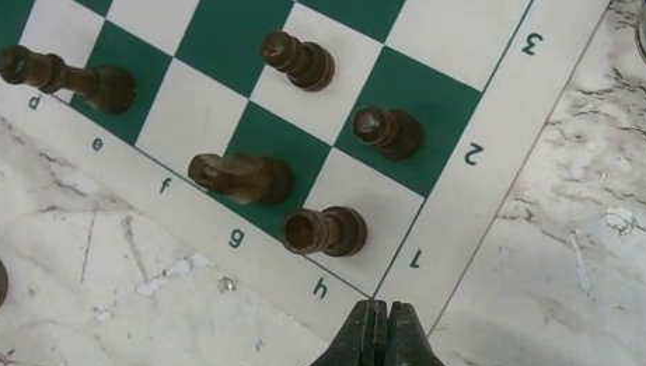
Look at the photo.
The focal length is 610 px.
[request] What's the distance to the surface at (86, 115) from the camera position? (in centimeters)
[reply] roughly 25.6 centimeters
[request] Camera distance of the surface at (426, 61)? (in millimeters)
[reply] roughly 194 millimeters
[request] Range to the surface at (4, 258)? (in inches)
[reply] roughly 10.7 inches
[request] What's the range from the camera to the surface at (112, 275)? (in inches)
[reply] roughly 9.7 inches
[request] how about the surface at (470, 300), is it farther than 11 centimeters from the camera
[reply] yes
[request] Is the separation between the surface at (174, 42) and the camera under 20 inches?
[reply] yes
